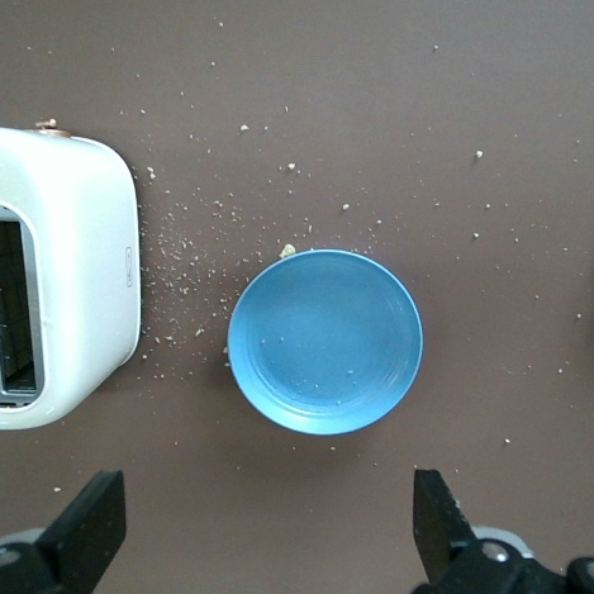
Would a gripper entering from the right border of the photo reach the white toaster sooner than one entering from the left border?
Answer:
No.
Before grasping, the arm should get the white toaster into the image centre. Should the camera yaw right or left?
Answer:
Left.
